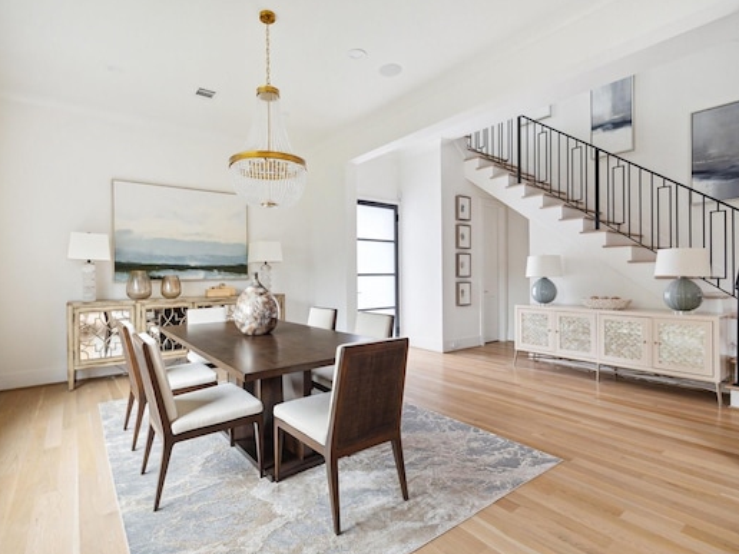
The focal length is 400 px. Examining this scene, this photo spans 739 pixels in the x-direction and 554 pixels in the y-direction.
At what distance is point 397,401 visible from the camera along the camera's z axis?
82.6 inches

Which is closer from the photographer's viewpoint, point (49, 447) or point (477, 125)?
point (49, 447)

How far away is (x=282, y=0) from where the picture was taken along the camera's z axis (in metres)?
2.69

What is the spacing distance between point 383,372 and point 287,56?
2.81m

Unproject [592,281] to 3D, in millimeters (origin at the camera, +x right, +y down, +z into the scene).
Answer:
(2767, 61, 5341)

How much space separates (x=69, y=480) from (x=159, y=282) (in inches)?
109

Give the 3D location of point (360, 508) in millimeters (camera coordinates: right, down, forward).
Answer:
(-53, 1148, 1978)

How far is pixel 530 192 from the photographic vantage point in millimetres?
5723

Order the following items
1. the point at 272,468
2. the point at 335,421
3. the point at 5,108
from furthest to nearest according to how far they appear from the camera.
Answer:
the point at 5,108
the point at 272,468
the point at 335,421

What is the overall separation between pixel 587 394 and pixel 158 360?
3.82 meters

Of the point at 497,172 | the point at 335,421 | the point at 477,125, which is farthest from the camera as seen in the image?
the point at 497,172

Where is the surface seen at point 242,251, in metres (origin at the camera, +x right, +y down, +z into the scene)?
(-1.68, -0.34, 5.21)

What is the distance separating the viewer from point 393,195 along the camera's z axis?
6726mm

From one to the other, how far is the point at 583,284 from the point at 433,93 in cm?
313

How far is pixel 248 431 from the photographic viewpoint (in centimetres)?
271

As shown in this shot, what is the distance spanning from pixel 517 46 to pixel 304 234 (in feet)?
11.4

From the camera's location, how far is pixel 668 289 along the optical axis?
13.7 ft

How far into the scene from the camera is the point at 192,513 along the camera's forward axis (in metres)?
1.90

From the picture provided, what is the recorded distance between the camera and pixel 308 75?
3.72 m

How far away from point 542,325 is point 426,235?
7.03 ft

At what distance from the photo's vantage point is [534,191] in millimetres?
5773

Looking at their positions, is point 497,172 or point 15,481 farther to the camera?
point 497,172
